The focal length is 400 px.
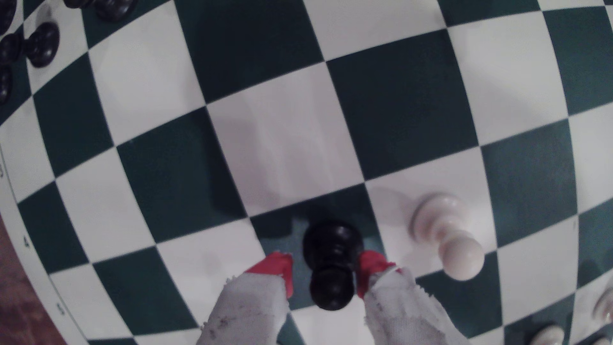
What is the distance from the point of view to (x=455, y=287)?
12.6cm

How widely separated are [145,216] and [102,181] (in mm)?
21

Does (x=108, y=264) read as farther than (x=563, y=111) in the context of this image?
Yes

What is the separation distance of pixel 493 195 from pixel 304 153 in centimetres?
6.1

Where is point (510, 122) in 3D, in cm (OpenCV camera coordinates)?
(5.8, -1.8, 10.8)

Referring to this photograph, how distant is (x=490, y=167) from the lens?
0.369 feet

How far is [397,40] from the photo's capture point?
10.2 cm

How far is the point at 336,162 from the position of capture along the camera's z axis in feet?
0.373

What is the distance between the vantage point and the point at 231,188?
0.117 m

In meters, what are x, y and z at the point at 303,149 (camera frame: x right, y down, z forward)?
(-0.005, -0.009, 0.113)

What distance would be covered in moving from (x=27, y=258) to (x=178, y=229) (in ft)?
0.320

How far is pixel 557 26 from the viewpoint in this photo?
3.81 inches

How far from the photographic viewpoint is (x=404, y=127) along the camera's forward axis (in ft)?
0.360

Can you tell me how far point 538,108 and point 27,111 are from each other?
18.7 centimetres

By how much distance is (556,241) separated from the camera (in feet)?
0.393

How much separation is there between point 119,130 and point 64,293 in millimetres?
89

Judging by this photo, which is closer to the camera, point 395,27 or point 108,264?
point 395,27

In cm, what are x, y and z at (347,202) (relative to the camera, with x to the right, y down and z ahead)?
(0.7, 0.6, 11.7)

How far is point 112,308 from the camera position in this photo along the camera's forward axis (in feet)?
0.443

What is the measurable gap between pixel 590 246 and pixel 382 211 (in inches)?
3.62
